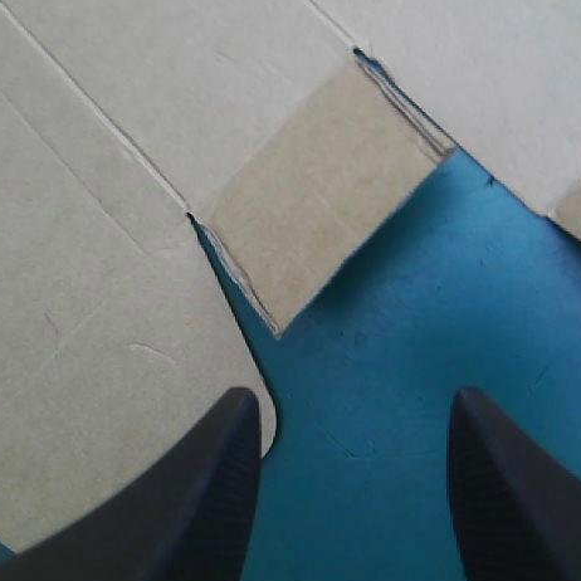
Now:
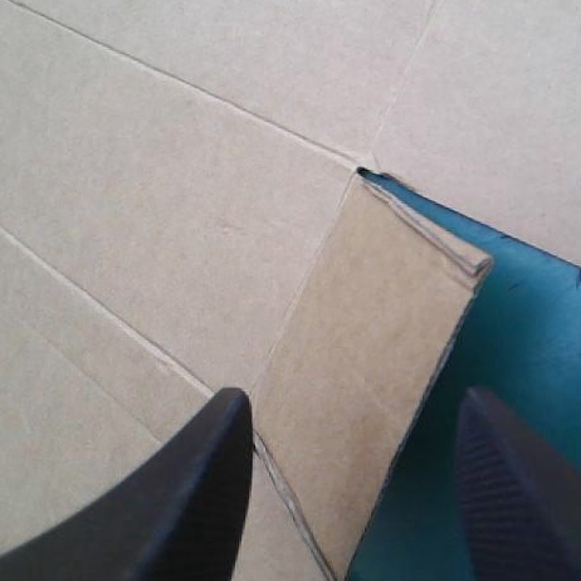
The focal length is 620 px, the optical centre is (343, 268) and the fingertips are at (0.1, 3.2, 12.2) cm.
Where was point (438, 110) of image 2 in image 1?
[432, 25]
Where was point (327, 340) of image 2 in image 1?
[298, 172]
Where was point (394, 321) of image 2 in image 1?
[366, 170]
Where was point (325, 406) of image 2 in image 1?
[287, 218]
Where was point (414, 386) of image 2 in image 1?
[375, 216]
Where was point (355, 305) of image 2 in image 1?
[331, 152]
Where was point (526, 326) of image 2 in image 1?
[441, 204]
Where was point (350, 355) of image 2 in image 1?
[319, 186]
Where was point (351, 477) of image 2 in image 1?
[305, 267]
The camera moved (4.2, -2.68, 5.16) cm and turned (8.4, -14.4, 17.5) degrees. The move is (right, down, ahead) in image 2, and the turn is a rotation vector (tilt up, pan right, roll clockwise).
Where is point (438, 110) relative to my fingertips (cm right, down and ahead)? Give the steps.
Match in image 1: (432, 25)
Lens distortion: small
Without the rotation = (432, 25) rotated by (-8.4, 14.4, -17.5) degrees = (523, 75)
Disparity in x = 523 - 438 = 85 px
Pixels from centre = 523 - 343 = 180 px
Depth = (focal length × move right - pixels from centre × move ahead) / disparity = (620 × 4.2 - 180 × 5.16) / 85 = (2604 - 928.8) / 85 = 1675.2 / 85 = 19.7 cm
Right of the camera = (x - centre x) × depth / focal length = (438 - 343) × 19.7 / 620 = 3.0 cm
Down from the camera = (y - centre y) × depth / focal length = (110 - 268) × 19.7 / 620 = -5.0 cm
From the fingertips = (right, down, depth) - fingertips = (3.0, -5.0, 19.7) - (0.1, 3.2, 12.2) = (2.9, -8.2, 7.5) cm
Between the fingers? no
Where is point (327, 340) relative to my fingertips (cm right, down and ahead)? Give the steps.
Match in image 1: (298, 172)
Lens distortion: small
Without the rotation = (298, 172) rotated by (-8.4, 14.4, -17.5) degrees = (439, 256)
Disparity in x = 439 - 327 = 112 px
Pixels from centre = 439 - 343 = 96 px
Depth = (focal length × move right - pixels from centre × move ahead) / disparity = (620 × 4.2 - 96 × 5.16) / 112 = (2604 - 495.36) / 112 = 2108.64 / 112 = 18.8 cm
Right of the camera = (x - centre x) × depth / focal length = (327 - 343) × 18.8 / 620 = -0.5 cm
Down from the camera = (y - centre y) × depth / focal length = (340 - 268) × 18.8 / 620 = 2.2 cm
From the fingertips = (right, down, depth) - fingertips = (-0.5, 2.2, 18.8) - (0.1, 3.2, 12.2) = (-0.6, -1.0, 6.6) cm
Between the fingers? no
